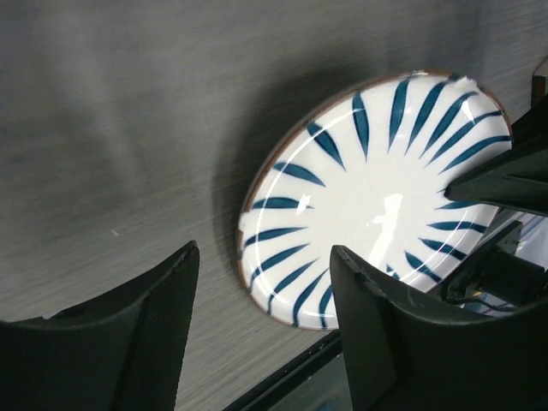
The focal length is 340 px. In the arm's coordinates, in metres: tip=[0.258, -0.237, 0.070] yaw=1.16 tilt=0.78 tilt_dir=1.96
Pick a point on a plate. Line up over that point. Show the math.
Plate: at (369, 189)
Going straight down, the gripper lands at: (211, 211)
Offset right in the image ≈ 0.104 m
Offset up in the image ≈ 0.002 m
Image right, in the arm's axes = (cos(yaw), sin(yaw)) = (cos(1.16), sin(1.16)) = (0.399, 0.917)
Image up, in the arm's axes = (-sin(yaw), cos(yaw)) = (-0.917, 0.399)
Move = offset right × image right + offset up × image up = 0.104 × (0.399, 0.917) + 0.002 × (-0.917, 0.399) = (0.040, 0.096) m
Target = tip + move = (0.258, -0.237) + (0.040, 0.096) = (0.298, -0.141) m
Distance to move = √(0.040² + 0.096²) = 0.104 m
Lined up before the move (within 0.02 m)? 0.104 ≥ 0.02, so no
